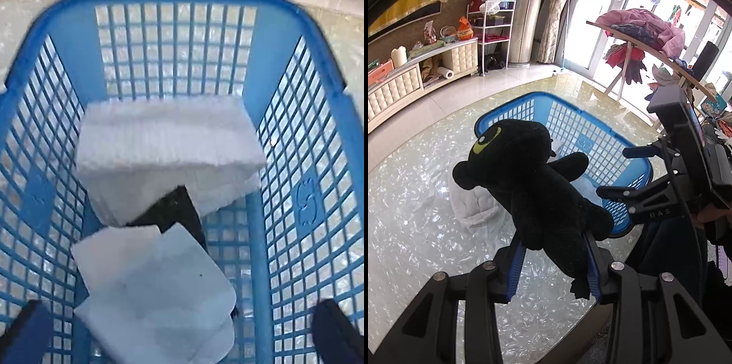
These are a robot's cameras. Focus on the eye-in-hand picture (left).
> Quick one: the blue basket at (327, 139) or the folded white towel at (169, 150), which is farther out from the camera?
The folded white towel
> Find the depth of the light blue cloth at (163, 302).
18.7 centimeters
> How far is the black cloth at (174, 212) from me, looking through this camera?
22.5 centimeters
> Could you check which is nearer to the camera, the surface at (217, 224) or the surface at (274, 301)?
The surface at (274, 301)
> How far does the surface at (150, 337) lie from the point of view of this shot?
17.7 centimeters
